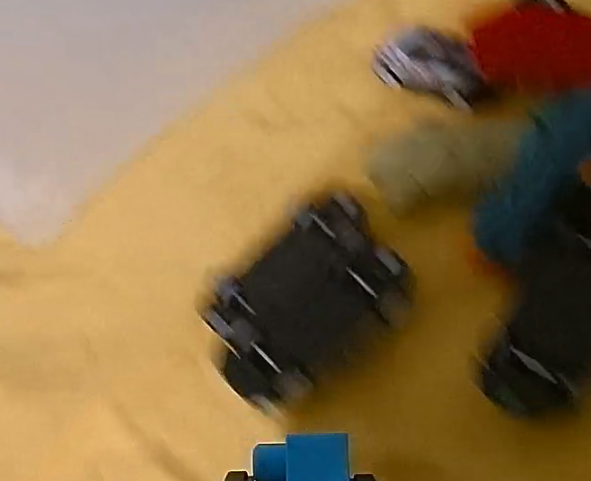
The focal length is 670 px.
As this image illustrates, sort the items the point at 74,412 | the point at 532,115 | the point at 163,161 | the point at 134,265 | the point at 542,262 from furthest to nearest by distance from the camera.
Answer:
the point at 163,161, the point at 134,265, the point at 74,412, the point at 532,115, the point at 542,262

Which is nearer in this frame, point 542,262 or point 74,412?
point 542,262

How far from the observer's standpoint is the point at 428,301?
20.2cm

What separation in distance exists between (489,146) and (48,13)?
18.8cm

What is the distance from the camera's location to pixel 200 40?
309 millimetres

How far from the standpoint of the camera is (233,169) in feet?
0.950

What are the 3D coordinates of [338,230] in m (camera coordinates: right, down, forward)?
(0.014, -0.003, 0.224)

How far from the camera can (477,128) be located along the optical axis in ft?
0.704

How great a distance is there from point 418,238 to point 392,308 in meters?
0.031

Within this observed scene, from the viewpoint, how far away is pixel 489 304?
19.2cm

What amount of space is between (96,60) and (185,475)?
0.614ft

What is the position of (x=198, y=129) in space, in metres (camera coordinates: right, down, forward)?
(-0.047, -0.054, 0.320)

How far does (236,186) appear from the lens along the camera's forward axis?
0.280 m

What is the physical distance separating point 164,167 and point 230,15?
3.13 inches

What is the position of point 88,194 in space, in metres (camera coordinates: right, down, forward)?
(-0.104, -0.025, 0.327)

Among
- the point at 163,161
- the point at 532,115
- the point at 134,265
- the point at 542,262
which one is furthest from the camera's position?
the point at 163,161

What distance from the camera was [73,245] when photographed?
0.316 m

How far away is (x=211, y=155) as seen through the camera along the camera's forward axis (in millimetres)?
303

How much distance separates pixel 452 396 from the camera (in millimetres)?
179

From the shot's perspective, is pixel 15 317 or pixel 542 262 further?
pixel 15 317

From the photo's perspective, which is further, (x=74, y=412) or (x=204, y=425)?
(x=74, y=412)

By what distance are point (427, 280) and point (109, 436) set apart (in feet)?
0.406

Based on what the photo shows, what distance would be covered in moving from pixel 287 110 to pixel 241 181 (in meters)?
0.041
